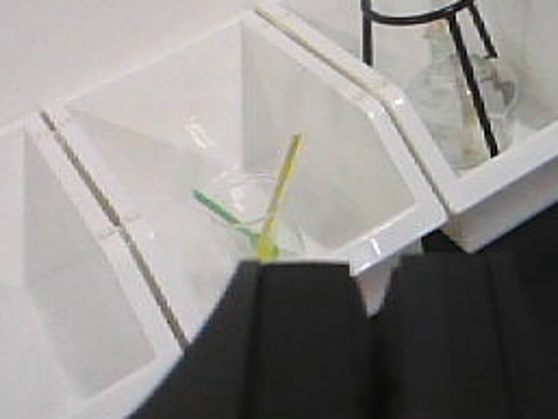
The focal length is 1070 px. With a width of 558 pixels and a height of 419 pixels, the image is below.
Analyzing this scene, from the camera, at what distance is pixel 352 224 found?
66.6cm

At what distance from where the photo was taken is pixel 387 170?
59.7cm

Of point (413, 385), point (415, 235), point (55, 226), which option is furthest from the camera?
point (55, 226)

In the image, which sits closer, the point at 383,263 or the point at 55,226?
the point at 383,263

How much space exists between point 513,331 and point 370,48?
0.588m

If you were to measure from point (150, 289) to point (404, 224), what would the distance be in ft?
0.451

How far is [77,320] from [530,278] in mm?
274

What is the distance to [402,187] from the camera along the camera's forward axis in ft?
1.934

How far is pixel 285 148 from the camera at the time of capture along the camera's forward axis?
73.5cm

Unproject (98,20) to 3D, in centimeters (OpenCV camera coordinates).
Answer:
(-11.8, -12.4, 70.4)

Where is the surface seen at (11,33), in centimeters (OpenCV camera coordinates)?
(-16.8, -11.1, 68.3)

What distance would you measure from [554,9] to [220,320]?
596 millimetres

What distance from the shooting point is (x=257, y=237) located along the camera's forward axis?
2.238 ft

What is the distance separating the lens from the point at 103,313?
2.061 ft

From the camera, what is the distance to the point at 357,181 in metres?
0.642

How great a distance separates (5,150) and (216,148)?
0.466 feet

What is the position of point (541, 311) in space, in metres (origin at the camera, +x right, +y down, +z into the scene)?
(0.144, 0.056, 0.589)

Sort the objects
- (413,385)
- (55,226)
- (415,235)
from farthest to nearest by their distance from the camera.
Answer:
(55,226) → (415,235) → (413,385)

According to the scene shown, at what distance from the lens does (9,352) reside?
0.698 meters

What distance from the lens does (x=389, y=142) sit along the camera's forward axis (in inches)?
23.17

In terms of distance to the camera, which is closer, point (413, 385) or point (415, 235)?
point (413, 385)

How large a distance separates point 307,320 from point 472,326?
0.056ft
